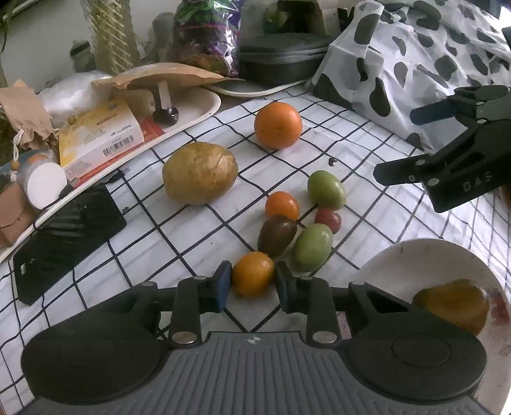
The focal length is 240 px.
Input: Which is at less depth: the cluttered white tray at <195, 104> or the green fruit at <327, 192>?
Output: The green fruit is closest.
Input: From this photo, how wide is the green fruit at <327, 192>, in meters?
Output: Just about 0.039 m.
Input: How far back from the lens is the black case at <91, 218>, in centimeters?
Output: 19.1 cm.
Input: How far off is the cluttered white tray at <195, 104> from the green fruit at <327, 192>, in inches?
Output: Just about 9.2 in.
